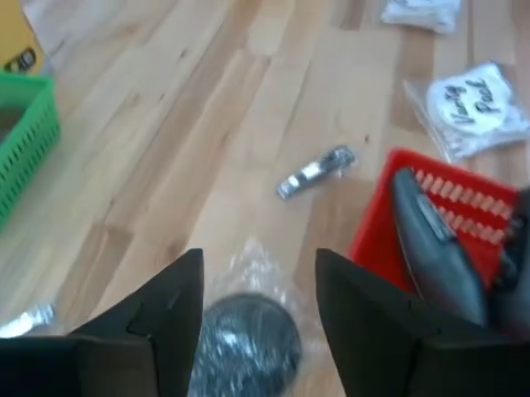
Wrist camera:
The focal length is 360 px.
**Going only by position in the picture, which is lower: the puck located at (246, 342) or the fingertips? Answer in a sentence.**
In the picture, the puck located at (246, 342) appears lower than the fingertips.

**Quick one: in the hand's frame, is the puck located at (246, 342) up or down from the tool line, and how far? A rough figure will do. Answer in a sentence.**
The up/down offset of the puck located at (246, 342) from the tool axis, in the gripper's frame, is 0.12m down.

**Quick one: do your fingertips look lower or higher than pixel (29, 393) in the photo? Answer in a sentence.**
The fingertips are higher in the photo.

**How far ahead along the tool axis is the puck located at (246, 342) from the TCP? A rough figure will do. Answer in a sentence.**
The forward offset of the puck located at (246, 342) from the gripper's fingertips along the gripper's pointing direction is 0.10m.

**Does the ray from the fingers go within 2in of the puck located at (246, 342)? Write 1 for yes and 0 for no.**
0

